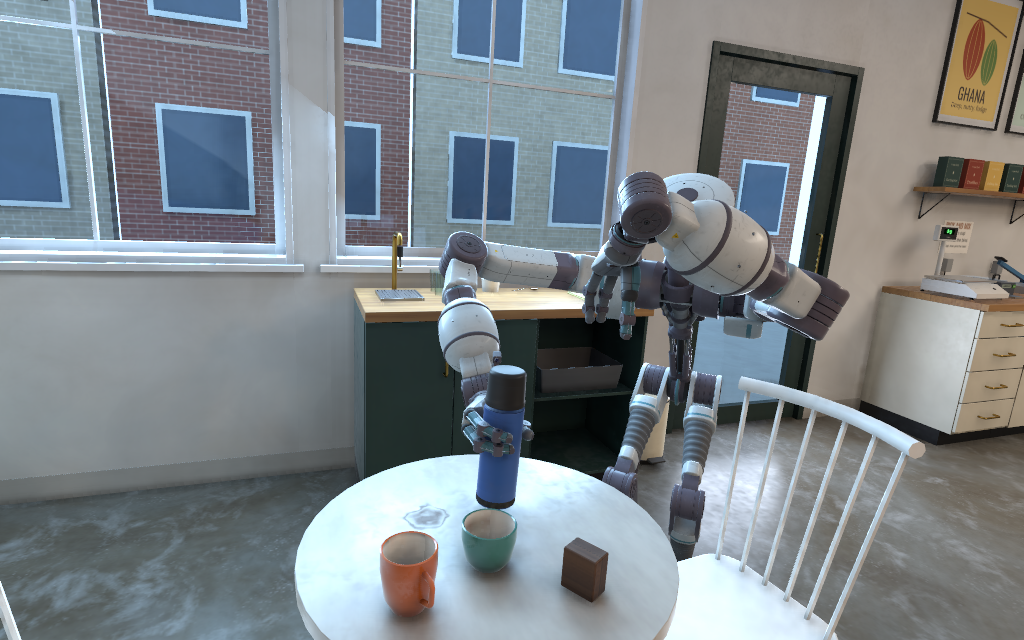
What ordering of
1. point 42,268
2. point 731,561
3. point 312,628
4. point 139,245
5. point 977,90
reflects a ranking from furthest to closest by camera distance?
point 977,90 → point 139,245 → point 42,268 → point 731,561 → point 312,628

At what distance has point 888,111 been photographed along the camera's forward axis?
342.7 centimetres

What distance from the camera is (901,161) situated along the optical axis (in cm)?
355.4

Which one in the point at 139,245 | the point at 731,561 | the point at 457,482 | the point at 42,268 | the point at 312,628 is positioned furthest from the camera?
the point at 139,245

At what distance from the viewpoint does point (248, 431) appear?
2.559 metres

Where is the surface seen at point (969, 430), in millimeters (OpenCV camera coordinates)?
(2757, 666, 3384)

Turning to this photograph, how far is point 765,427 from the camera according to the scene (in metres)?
3.574

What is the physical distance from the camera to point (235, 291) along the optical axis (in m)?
2.411

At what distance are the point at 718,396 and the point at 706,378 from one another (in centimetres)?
8.0

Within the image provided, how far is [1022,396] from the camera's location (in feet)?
11.452

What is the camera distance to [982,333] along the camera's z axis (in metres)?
3.219

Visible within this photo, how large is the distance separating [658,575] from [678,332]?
3.137ft

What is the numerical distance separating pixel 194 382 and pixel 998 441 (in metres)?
4.632

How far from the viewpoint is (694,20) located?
2857mm

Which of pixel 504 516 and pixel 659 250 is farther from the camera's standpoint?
pixel 659 250

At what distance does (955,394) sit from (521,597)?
11.788 feet

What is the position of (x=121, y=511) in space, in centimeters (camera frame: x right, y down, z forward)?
(-159.6, 78.3, 229.5)

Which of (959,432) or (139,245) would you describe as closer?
(139,245)

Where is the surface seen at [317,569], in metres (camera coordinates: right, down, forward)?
(-0.312, 0.401, 0.902)

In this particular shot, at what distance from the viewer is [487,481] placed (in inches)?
41.12

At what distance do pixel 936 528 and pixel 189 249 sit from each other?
3511 millimetres

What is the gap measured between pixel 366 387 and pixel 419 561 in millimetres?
1354

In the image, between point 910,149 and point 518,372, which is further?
point 910,149
